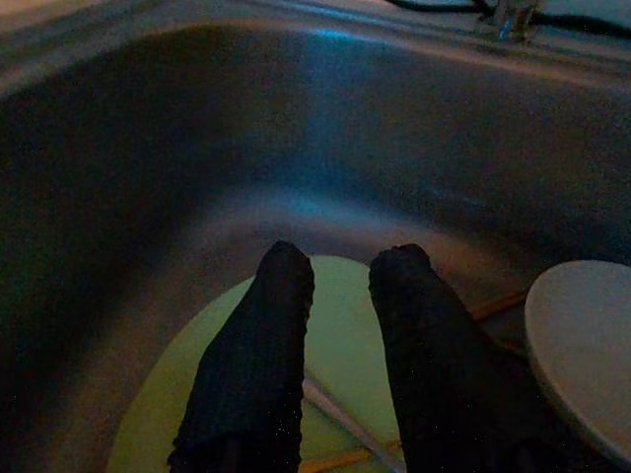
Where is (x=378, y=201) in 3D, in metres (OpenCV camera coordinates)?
(0.060, -0.027, 0.364)

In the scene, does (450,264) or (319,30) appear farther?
(450,264)

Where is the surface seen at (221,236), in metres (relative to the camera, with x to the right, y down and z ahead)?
(-0.077, 0.004, 0.336)

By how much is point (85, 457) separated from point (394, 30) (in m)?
0.348

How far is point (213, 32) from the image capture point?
28.0 cm

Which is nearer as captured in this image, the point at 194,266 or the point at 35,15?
the point at 35,15

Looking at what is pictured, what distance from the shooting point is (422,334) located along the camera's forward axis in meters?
0.070

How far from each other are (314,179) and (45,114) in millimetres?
215

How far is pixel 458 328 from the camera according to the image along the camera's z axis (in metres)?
0.068

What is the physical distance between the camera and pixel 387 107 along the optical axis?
31.7cm

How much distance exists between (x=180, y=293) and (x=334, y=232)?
14.2cm

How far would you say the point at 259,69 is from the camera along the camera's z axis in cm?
30.5

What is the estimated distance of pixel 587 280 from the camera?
0.993 ft

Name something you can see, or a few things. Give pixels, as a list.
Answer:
- smooth matt pale-green plastic plate (345,335)

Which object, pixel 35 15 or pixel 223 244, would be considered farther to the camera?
pixel 223 244

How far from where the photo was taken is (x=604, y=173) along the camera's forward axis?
0.303 m

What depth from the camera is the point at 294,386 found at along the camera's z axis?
0.063 meters

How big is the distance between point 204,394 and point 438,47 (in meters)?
0.305
